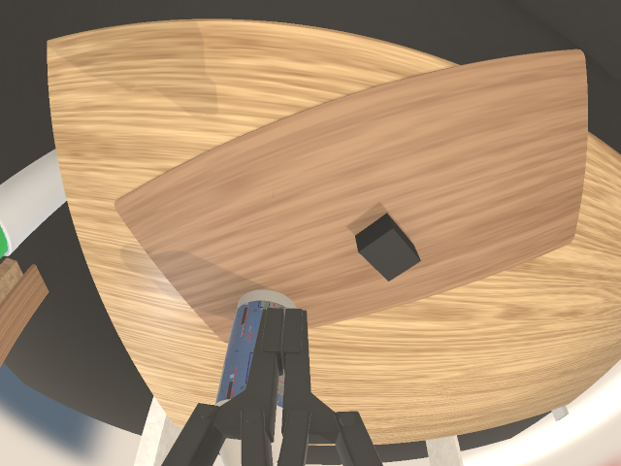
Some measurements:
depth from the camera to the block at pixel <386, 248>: 230 mm
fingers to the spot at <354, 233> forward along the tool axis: 129 mm
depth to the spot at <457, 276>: 281 mm
